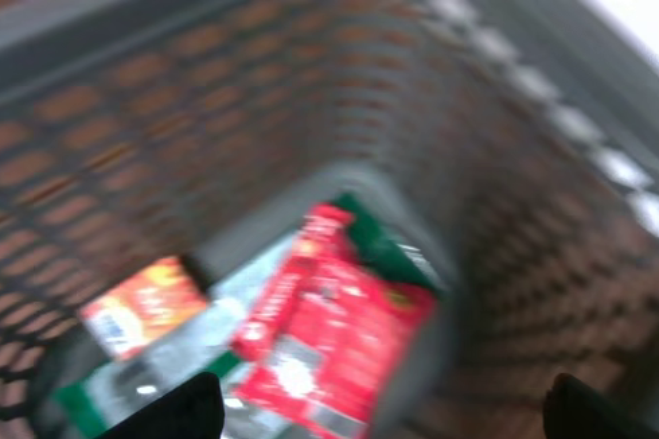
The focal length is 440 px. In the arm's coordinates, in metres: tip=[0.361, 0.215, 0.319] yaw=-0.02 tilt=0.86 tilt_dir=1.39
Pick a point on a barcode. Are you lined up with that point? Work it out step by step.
Barcode: pixel (328, 418)
Going straight down, the gripper lands at: (316, 413)
Gap right in the image ≈ 0.010 m
Gap up in the image ≈ -0.003 m
Image right, in the arm's axes = (cos(yaw), sin(yaw)) = (cos(-0.02), sin(-0.02)) = (1.000, -0.020)
Image up, in the arm's axes = (-sin(yaw), cos(yaw)) = (0.020, 1.000)
Move = gap right · image right + gap up · image up = 0.010 · (1.000, -0.020) + (-0.003) · (0.020, 1.000) = (0.010, -0.003) m
Goal = tip + move = (0.361, 0.215) + (0.010, -0.003) = (0.371, 0.212) m
Distance to move = √(0.010² + (-0.003)²) = 0.010 m
Lined up (within 0.02 m)? 0.010 < 0.02, so yes
